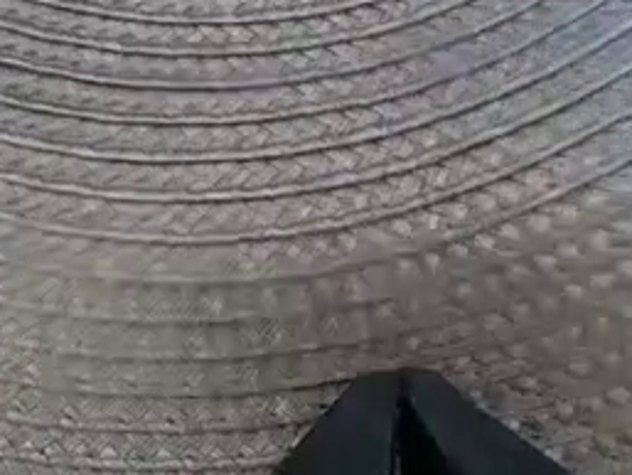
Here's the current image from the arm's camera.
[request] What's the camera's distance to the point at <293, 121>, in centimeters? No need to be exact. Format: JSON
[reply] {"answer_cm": 12}
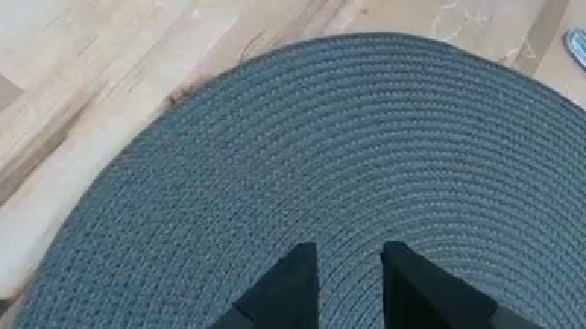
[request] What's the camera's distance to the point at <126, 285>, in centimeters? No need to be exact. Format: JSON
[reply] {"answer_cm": 18}
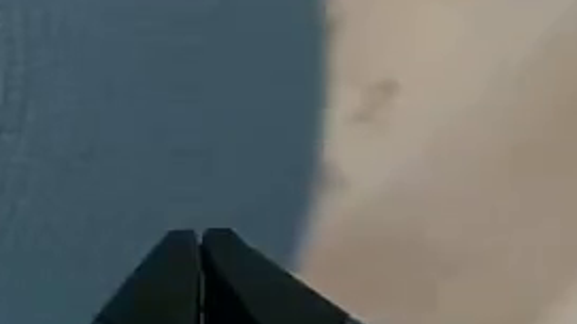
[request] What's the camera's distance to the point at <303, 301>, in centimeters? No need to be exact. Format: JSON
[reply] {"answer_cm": 8}
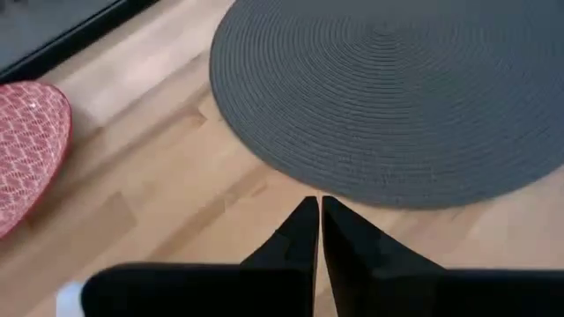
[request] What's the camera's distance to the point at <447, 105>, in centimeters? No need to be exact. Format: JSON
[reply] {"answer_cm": 27}
